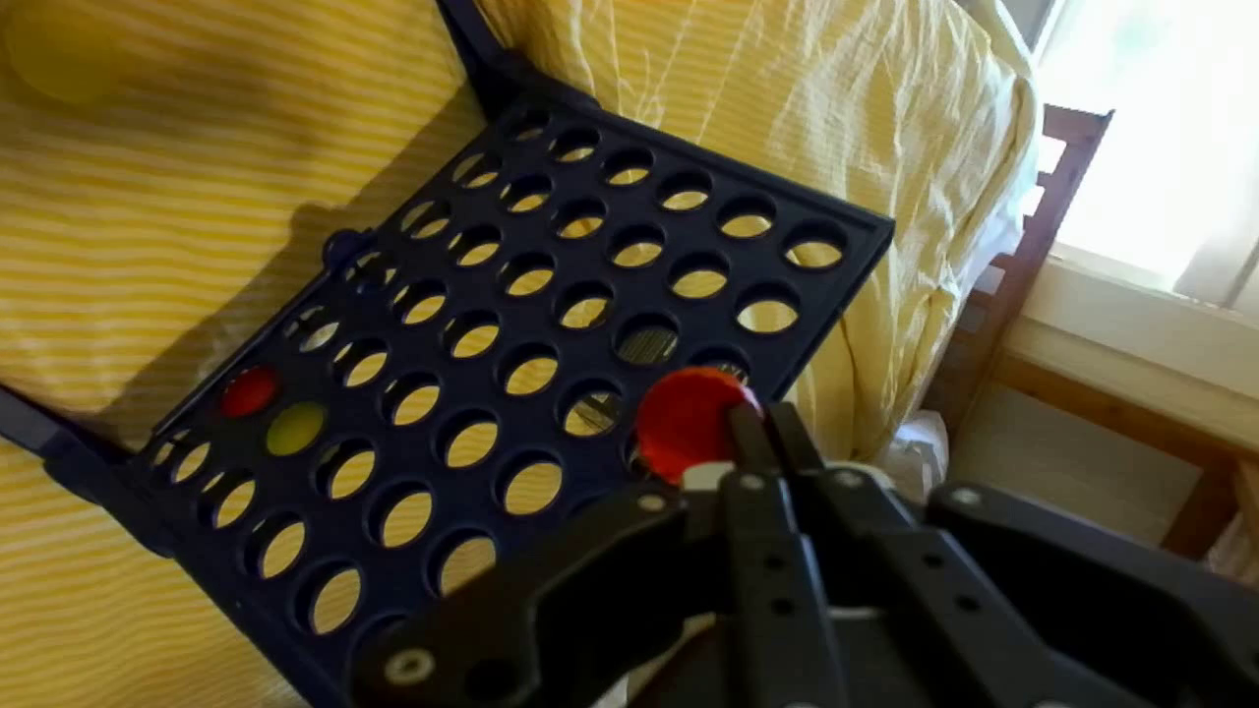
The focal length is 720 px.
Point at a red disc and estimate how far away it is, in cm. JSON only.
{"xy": [249, 391], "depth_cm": 29.5}
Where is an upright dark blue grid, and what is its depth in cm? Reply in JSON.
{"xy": [528, 321], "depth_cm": 28.8}
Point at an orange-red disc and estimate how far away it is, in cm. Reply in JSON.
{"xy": [685, 422], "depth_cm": 17.1}
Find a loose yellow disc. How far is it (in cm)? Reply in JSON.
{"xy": [64, 48], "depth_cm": 24.6}
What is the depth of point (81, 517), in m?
0.32
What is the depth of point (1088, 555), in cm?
10.4
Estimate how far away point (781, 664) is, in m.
0.08
